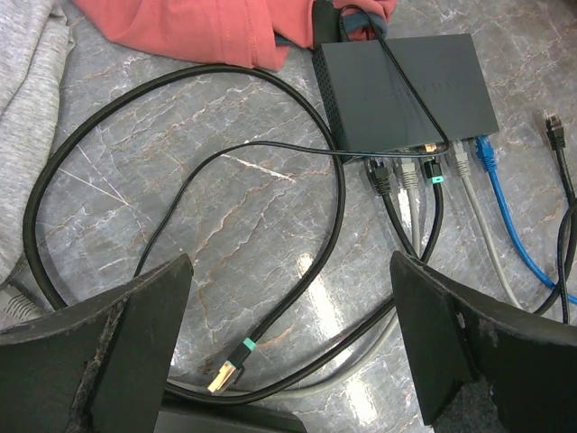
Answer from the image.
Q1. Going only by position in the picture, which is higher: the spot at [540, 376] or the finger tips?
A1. The finger tips are higher in the picture.

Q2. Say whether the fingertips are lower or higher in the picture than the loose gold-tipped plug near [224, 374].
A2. The fingertips are higher in the picture.

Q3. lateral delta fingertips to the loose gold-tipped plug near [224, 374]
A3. 1.8 inches to the left, more or less.

